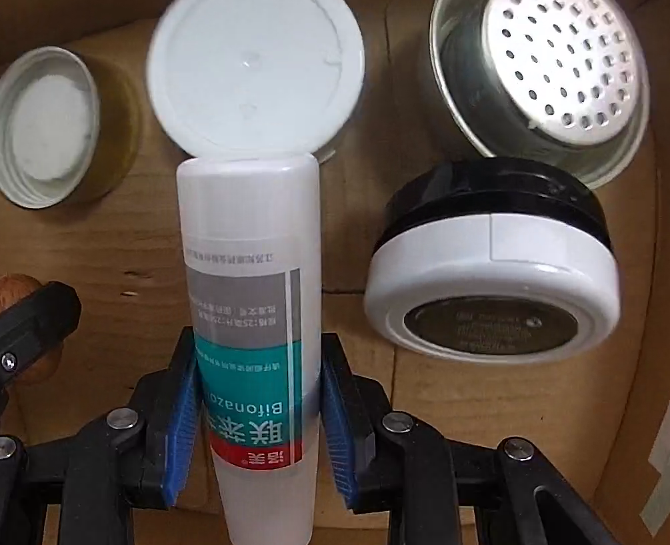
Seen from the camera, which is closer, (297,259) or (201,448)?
(297,259)

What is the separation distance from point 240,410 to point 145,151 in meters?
0.088

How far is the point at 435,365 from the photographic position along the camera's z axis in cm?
13.4

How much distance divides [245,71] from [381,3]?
0.178 ft

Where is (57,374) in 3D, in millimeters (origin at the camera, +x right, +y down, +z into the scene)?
(-118, 48, 146)

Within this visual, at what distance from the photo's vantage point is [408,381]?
136mm

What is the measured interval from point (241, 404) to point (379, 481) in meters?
0.039

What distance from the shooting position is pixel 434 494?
6.4 cm

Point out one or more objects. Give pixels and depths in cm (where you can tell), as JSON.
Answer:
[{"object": "steel perforated strainer cup", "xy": [548, 64]}, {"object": "black-and-white round case", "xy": [492, 270]}, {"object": "walnut", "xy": [9, 293], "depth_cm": 10.2}]

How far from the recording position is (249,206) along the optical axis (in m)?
0.080

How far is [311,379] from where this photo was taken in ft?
0.328

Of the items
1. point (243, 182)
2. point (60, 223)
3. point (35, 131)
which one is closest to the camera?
point (243, 182)

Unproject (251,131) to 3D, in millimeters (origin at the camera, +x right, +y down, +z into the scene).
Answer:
(-19, -32, 89)

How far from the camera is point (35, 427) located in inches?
6.10

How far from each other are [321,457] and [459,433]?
0.052 metres

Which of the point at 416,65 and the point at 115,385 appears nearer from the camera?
the point at 416,65

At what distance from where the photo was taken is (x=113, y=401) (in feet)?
0.477

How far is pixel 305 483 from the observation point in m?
0.111
